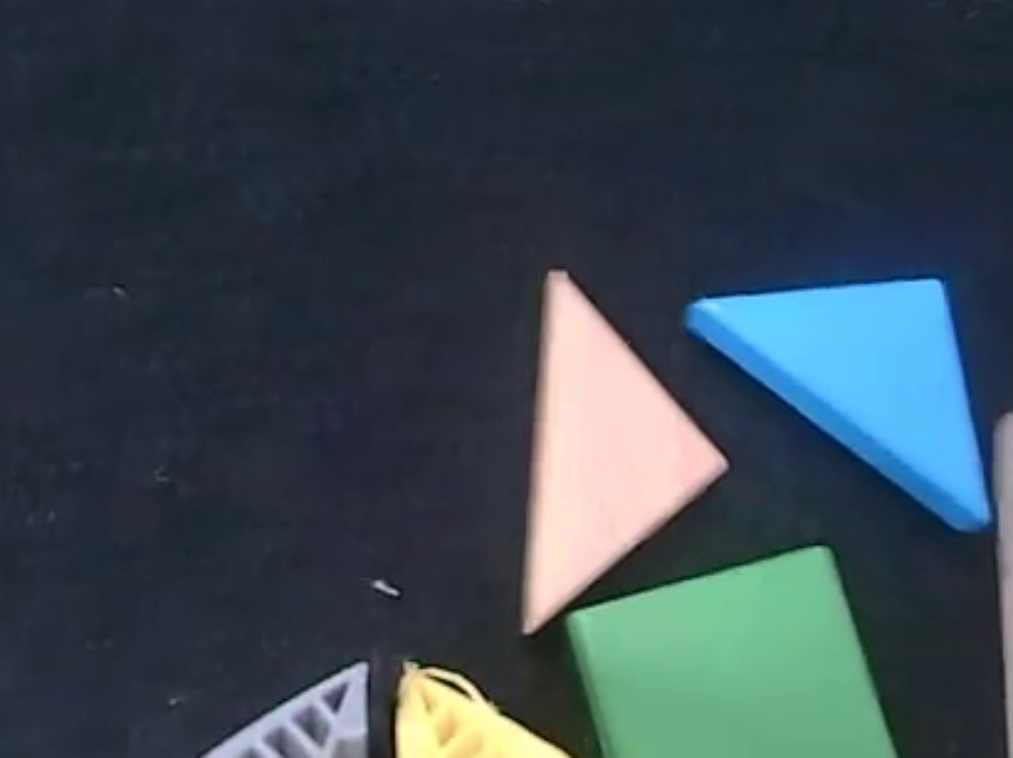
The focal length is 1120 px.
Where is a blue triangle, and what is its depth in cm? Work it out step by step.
Pixel: (865, 379)
Edges: (826, 431), (938, 280)
Span in the image = √((938 - 826)² + (431 - 280)²) = 188 px
Actual span ≈ 2.5 cm
Depth = focal length × actual span / span in the image = 1120 × 2.5 / 188 = 14.9 cm
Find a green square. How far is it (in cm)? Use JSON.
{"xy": [739, 702], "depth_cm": 14.1}
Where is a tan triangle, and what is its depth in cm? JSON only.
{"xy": [606, 453], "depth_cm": 14.6}
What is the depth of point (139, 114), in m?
0.159
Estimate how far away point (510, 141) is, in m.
0.160
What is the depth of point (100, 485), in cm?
15.1
